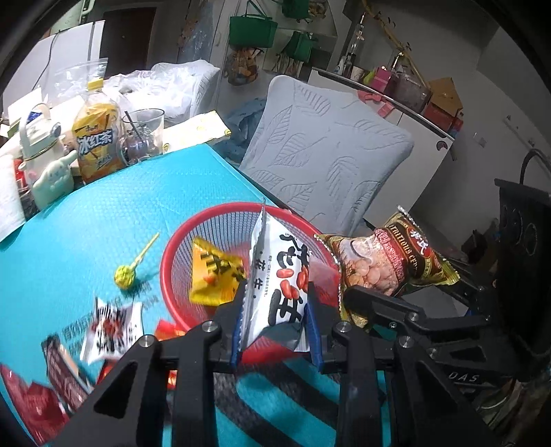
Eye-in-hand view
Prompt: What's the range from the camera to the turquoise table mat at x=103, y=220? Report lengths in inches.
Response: Around 9.0 in.

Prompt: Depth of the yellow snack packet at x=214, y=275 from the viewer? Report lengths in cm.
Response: Looks like 18.9 cm.

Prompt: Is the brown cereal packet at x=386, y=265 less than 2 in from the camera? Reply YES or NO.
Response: NO.

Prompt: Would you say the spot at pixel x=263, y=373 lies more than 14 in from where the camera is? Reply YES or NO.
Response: NO.

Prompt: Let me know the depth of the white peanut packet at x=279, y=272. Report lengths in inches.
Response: The depth is 4.0 in.

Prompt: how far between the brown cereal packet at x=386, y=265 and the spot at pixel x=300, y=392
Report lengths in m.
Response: Around 0.153 m, point to point.

